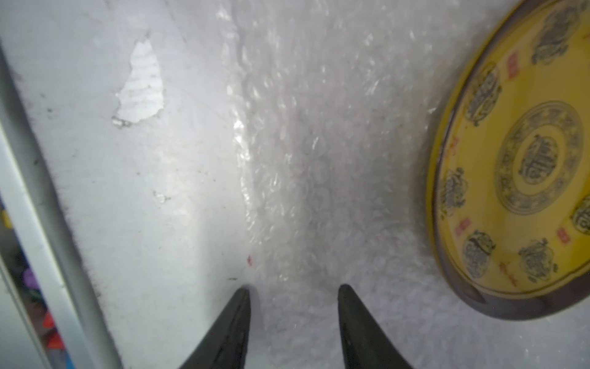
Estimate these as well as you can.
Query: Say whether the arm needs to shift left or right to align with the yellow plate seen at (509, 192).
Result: Right
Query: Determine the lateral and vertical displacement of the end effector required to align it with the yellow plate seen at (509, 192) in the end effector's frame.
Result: Right 4.5 inches, up 1.4 inches
